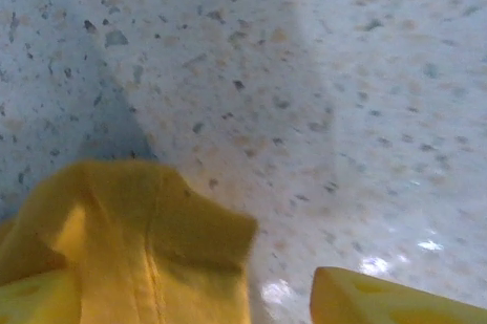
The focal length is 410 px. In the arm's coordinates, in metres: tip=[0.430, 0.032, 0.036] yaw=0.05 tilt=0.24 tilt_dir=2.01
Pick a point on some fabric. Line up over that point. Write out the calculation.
Fabric: pixel (155, 253)
Spot straight below the gripper: (194, 288)
Offset right in the picture ~ -0.009 m
Offset up in the picture ~ 0.008 m
Picture right, in the arm's axes = (cos(yaw), sin(yaw)) = (cos(0.05), sin(0.05)) = (0.999, 0.050)
Picture up, in the arm's axes = (-sin(yaw), cos(yaw)) = (-0.050, 0.999)
Move = offset right * picture right + offset up * picture up = -0.009 * (0.999, 0.050) + 0.008 * (-0.050, 0.999) = (-0.009, 0.008) m
New position = tip + move = (0.430, 0.032) + (-0.009, 0.008) = (0.421, 0.040) m
Length of the move = sqrt((-0.009)**2 + 0.008**2) = 0.012 m
Already lined up (within 0.02 m)? 0.012 < 0.02, so yes
